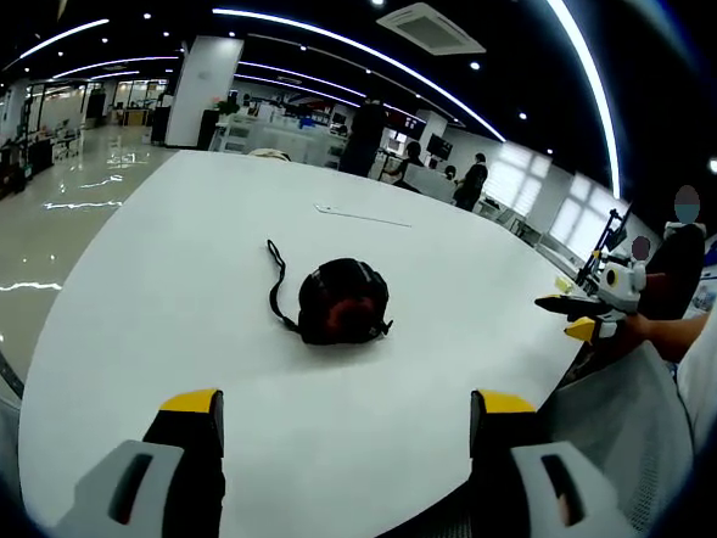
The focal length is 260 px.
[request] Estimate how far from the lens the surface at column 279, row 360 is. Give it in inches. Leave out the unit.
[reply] 8.6
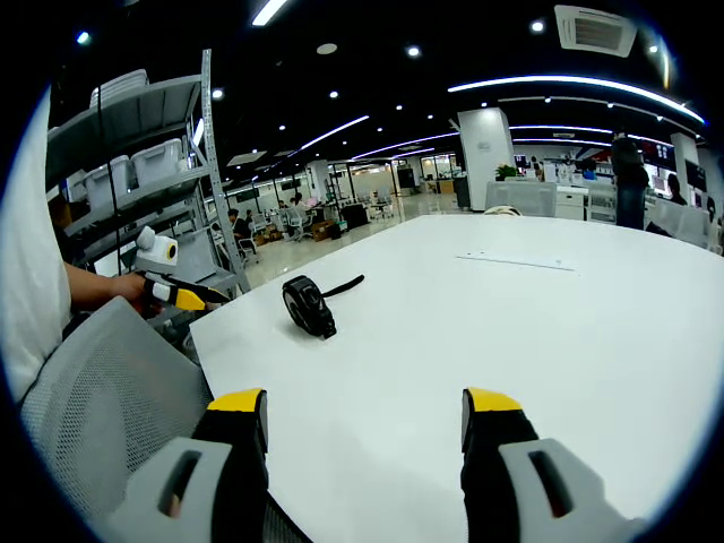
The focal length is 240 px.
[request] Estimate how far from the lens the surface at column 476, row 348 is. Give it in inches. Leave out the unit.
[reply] 10.4
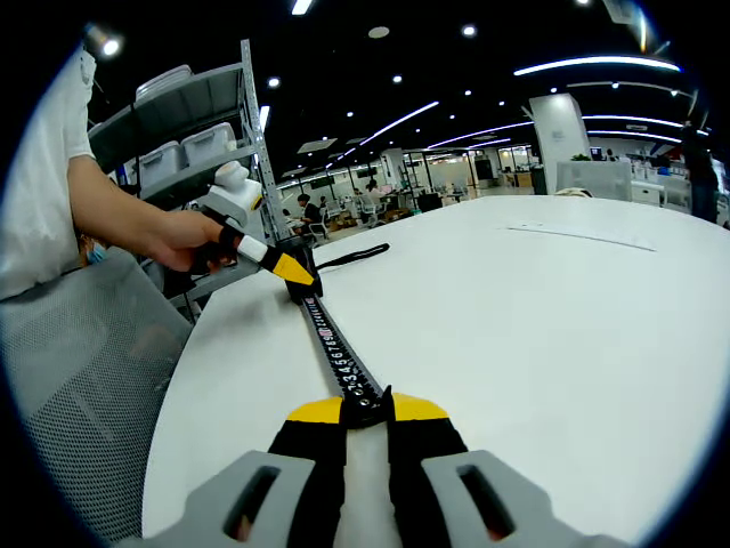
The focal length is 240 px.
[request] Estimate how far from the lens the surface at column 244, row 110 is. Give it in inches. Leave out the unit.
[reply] 47.4
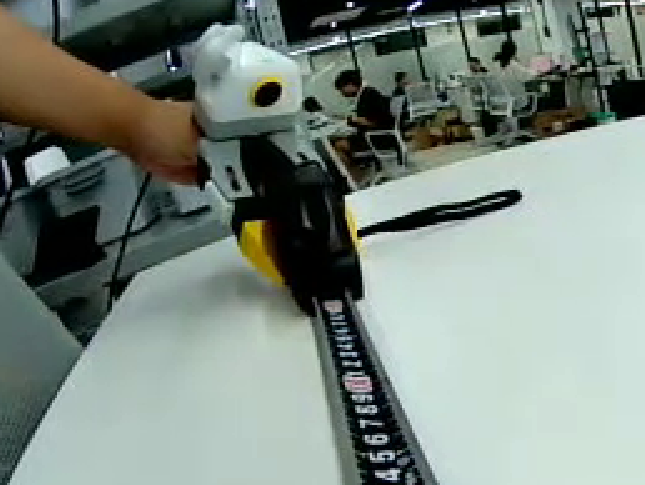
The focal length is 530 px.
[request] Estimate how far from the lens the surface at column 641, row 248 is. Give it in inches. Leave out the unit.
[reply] 10.3
